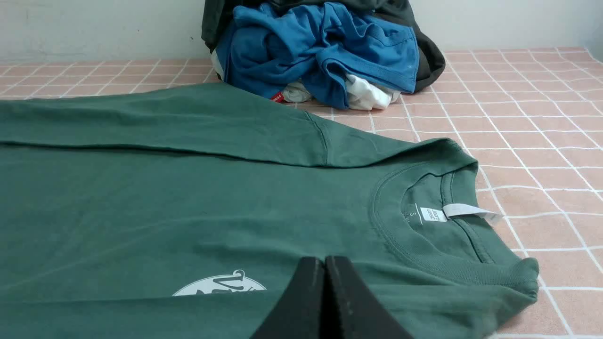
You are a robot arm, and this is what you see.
(1) Estimate the distance from the camera to the surface at <79, 142>.
[1] 85.2 centimetres
[2] 26.7 centimetres
[3] 14.9 centimetres
[4] 47.7 centimetres
Solution: 4
(2) Which is further off, the surface at <497, 311> or the surface at <132, 179>?
[1] the surface at <132, 179>
[2] the surface at <497, 311>
Solution: 1
(3) I'd like to know the distance between the surface at <79, 142> and the surface at <412, 314>.
[1] 63.7 centimetres
[2] 39.6 centimetres
Solution: 2
(4) Give an estimate of the distance between the surface at <161, 45> and the surface at <493, 87>.
[1] 90.5 centimetres
[2] 55.4 centimetres
Solution: 2
(5) What's the camera depth reading for the surface at <380, 218>?
[1] 67.2 centimetres
[2] 38.2 centimetres
Solution: 2
(6) The surface at <493, 87> — depth?
[1] 176.8 centimetres
[2] 66.9 centimetres
[3] 108.8 centimetres
Solution: 2
(7) In this picture, how far from the camera is the surface at <161, 45>?
[1] 107.7 centimetres
[2] 51.0 centimetres
[3] 74.1 centimetres
Solution: 3
